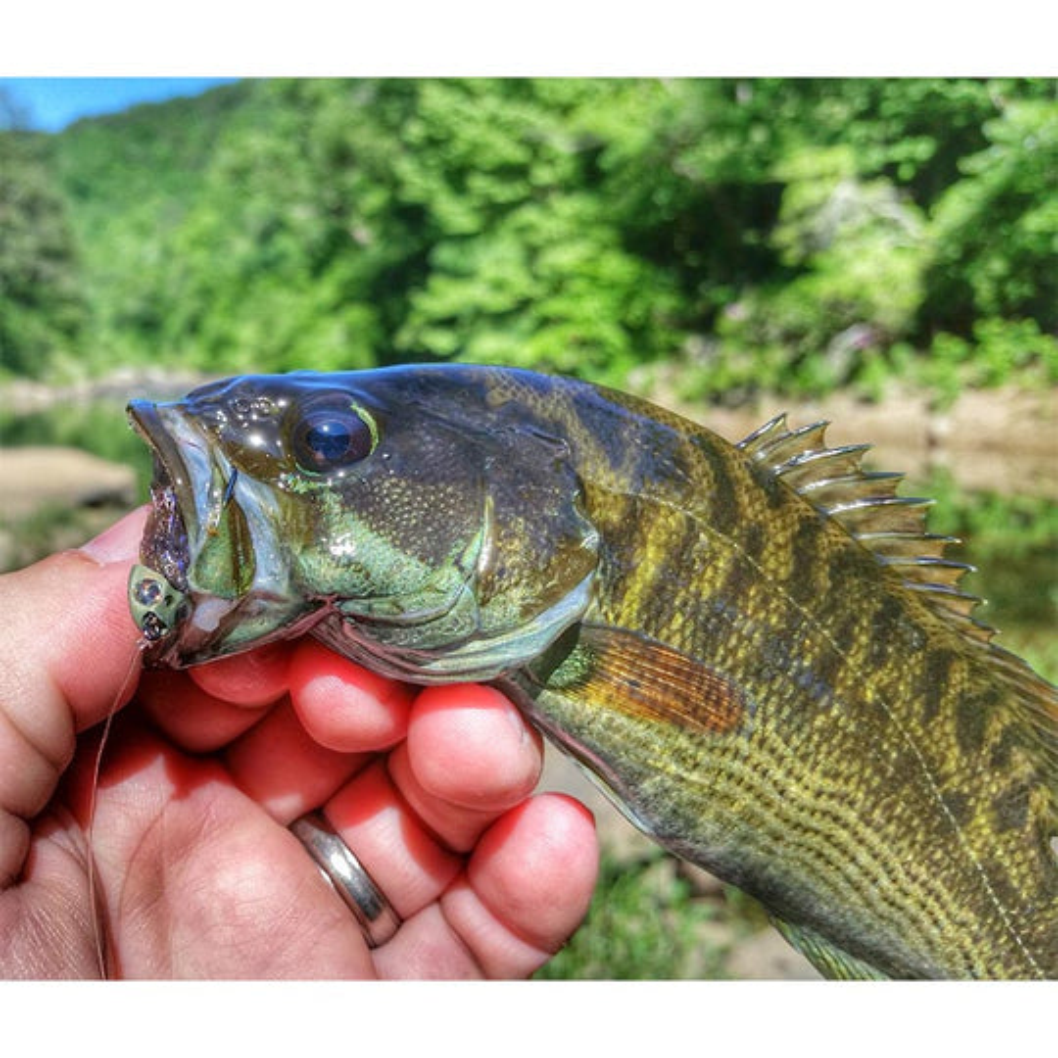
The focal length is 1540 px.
[request] Report the longest visible dimension of the silver ring.
[reply] 0.021 metres.
[request] Depth estimate for the silver ring, please.
[reply] 0.217 metres.
